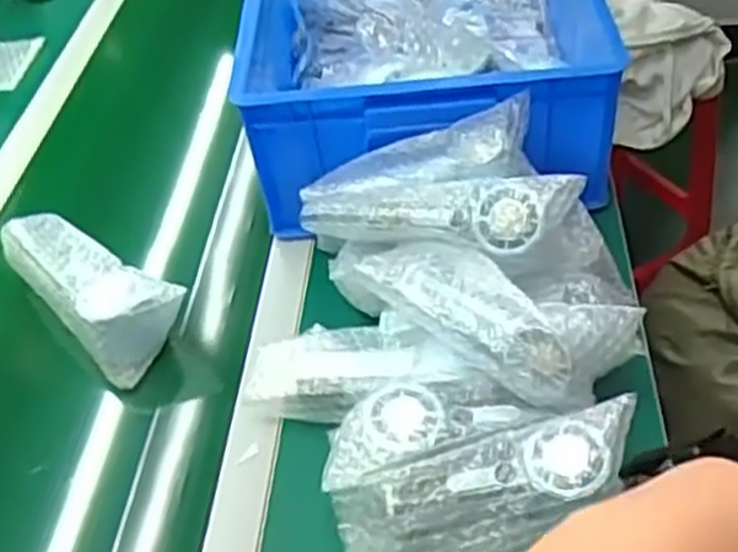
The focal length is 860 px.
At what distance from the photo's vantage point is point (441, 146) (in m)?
0.714

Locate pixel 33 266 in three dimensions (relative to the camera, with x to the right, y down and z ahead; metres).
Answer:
(-0.286, -0.008, 0.758)

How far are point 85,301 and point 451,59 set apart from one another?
14.94 inches

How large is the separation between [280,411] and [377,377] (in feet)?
0.265

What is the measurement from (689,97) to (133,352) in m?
0.893

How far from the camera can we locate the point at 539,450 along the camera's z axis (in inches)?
22.31

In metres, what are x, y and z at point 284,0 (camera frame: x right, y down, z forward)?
(-0.097, -0.317, 0.998)

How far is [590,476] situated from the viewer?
550 millimetres

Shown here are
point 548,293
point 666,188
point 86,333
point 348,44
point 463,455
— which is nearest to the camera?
point 463,455

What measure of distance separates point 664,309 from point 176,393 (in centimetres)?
67.0

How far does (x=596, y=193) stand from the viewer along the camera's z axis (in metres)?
0.815

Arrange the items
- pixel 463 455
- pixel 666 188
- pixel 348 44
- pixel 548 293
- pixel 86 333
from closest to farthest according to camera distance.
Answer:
1. pixel 463 455
2. pixel 548 293
3. pixel 86 333
4. pixel 348 44
5. pixel 666 188

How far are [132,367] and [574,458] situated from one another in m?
0.387

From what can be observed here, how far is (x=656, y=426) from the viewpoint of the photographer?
0.659 m

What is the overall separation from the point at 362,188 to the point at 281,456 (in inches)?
8.82

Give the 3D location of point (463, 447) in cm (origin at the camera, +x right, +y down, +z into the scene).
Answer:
(6.4, 11.6, 57.7)

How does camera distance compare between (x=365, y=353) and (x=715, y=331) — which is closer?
(x=365, y=353)

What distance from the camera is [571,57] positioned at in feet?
3.177

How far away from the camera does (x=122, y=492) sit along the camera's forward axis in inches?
40.22

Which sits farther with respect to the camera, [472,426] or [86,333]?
[86,333]

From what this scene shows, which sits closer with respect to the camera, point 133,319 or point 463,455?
point 463,455

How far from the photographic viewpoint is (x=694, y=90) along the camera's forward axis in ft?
4.132

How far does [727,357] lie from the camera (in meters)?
1.020
